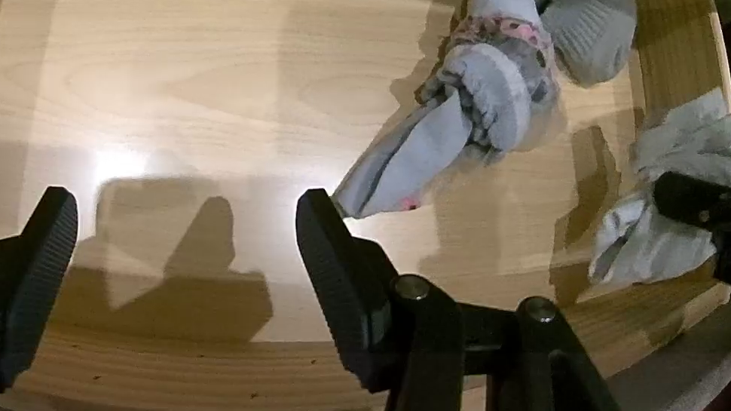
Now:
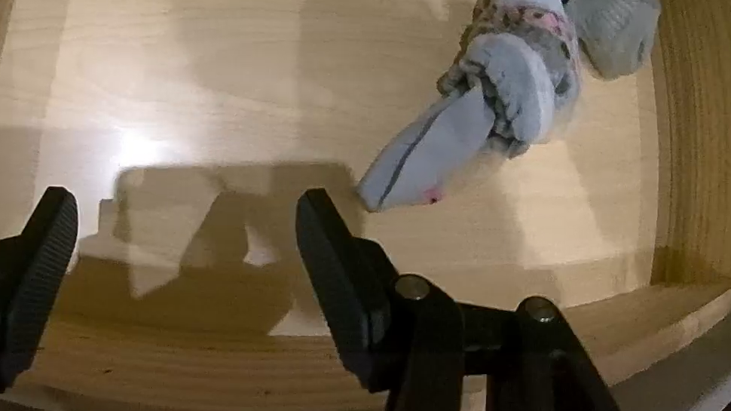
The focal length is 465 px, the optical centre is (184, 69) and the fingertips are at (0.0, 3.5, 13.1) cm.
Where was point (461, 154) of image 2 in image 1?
[438, 162]
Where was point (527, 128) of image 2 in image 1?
[504, 136]
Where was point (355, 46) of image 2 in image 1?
[333, 58]
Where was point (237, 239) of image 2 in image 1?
[221, 247]
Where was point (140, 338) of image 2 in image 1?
[128, 346]
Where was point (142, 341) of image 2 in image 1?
[131, 348]
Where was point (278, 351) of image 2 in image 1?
[262, 356]
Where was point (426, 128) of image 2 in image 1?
[403, 138]
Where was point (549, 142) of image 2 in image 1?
[526, 149]
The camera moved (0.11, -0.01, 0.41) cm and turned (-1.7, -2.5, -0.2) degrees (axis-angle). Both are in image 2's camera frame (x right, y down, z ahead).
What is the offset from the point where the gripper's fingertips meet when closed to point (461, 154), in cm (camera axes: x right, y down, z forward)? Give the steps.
Match in image 1: (438, 162)
Lens distortion: too large to triangulate
Depth: about 15.5 cm
Right of the camera: about 10.7 cm
Down from the camera: about 3.3 cm
From the fingertips = (right, down, depth) - fingertips = (10.7, 3.3, 15.5) - (0.0, 3.5, 13.1) = (10.7, -0.2, 2.4) cm
Between the fingers? no
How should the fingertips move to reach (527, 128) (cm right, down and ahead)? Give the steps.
Match in image 1: (504, 136)
Lens distortion: too large to triangulate
Depth: about 14.5 cm
Right of the camera: about 13.5 cm
Down from the camera: about 2.3 cm
From the fingertips = (right, down, depth) - fingertips = (13.5, 2.3, 14.5) - (0.0, 3.5, 13.1) = (13.5, -1.2, 1.4) cm
Between the fingers? no
